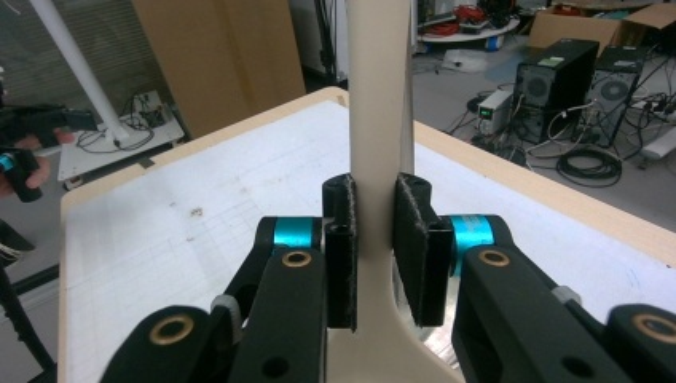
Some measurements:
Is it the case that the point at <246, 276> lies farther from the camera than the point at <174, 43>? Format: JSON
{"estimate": false}

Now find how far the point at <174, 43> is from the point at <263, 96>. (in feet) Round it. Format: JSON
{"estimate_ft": 2}

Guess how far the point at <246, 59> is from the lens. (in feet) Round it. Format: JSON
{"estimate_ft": 6}

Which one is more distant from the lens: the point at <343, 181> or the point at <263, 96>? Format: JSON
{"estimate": "point at <263, 96>"}

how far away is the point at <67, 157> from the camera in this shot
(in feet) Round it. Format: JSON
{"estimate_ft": 7}

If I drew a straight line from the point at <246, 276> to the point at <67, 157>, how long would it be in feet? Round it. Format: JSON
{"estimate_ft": 8}

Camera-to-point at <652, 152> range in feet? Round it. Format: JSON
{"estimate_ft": 4}

